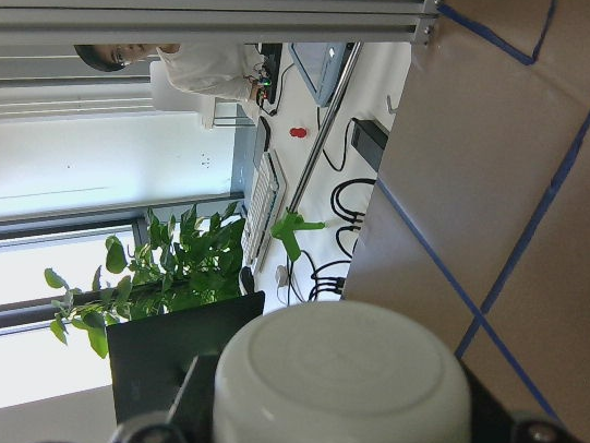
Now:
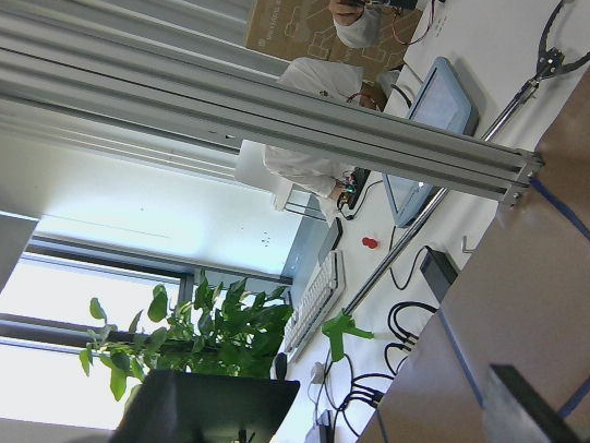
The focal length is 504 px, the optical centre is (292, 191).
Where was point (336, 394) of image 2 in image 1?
[303, 291]
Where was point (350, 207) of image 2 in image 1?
[271, 102]
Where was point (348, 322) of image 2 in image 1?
[295, 219]
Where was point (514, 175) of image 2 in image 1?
[420, 6]
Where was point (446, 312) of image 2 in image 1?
[385, 180]
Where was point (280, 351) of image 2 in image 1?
[244, 266]
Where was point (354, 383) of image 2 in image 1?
[317, 276]
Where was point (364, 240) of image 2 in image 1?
[292, 131]
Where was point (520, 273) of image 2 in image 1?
[449, 115]
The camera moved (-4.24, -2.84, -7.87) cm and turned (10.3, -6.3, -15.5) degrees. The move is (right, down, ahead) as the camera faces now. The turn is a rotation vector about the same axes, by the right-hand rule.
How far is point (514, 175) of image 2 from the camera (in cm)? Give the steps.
Match in image 1: (420, 6)
Lens distortion: small
Corrected for the turn = (420, 6) rotated by (-10.3, 6.3, 15.5) degrees = (507, 145)
Shift in y = 145 - 175 = -30 px
Pixels from centre = 145 - 191 = -46 px
Depth = (focal length * move down - pixels from centre * move ahead) / shift = (504 * (-2.84) - (-46) * (-7.87)) / (-30) = (-1431.36 - 362.02) / (-30) = -1793.38 / (-30) = 59.8 cm
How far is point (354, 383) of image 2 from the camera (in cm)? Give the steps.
Match in image 1: (317, 276)
Lens distortion: small
Corrected for the turn = (317, 276) rotated by (-10.3, 6.3, 15.5) degrees = (337, 385)
Shift in x = 337 - 354 = -17 px
Pixels from centre = 337 - 292 = 45 px
Depth = (focal length * move right - pixels from centre * move ahead) / shift = (504 * (-4.24) - 45 * (-7.87)) / (-17) = (-2136.96 - (-354.15)) / (-17) = -1782.81 / (-17) = 104.9 cm
